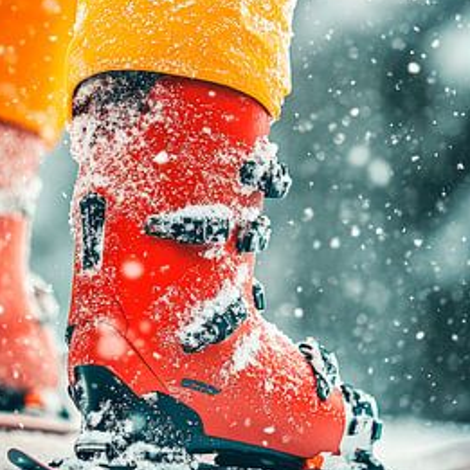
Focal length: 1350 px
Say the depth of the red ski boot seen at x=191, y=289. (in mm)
1190 millimeters
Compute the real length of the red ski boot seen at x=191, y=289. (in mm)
360 millimeters
